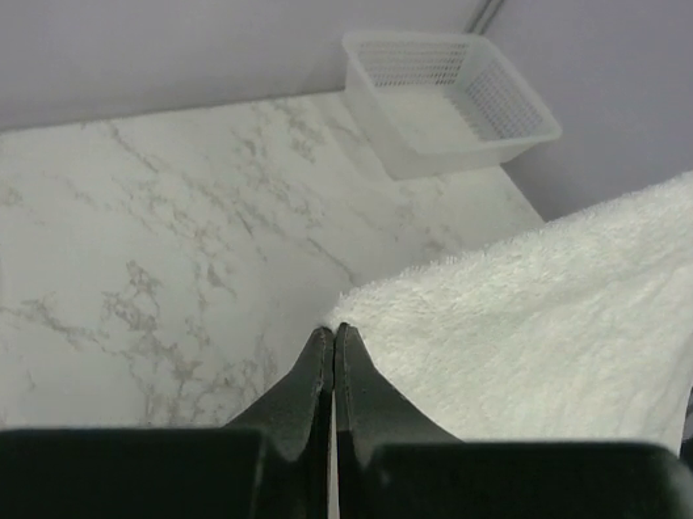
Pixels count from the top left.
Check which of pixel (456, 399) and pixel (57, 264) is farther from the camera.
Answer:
Pixel (57, 264)
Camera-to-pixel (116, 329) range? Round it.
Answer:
54 centimetres
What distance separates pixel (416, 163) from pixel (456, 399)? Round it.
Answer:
63 centimetres
